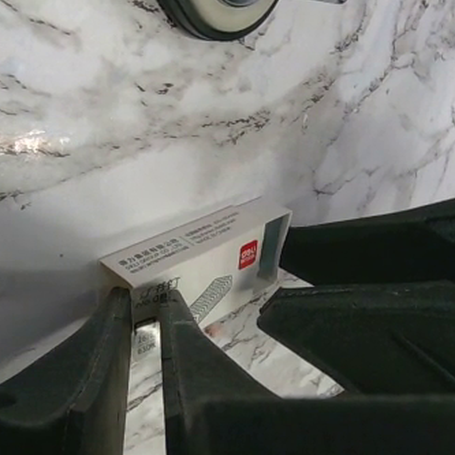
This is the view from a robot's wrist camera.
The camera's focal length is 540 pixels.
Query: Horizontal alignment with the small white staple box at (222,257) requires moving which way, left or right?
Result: Right.
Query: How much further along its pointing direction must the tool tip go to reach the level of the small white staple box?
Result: 0.6 in.
